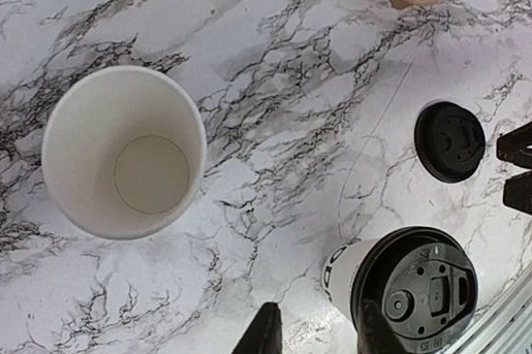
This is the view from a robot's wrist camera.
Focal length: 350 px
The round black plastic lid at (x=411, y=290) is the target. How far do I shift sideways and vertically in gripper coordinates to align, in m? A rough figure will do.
0.05 meters right / 0.07 meters down.
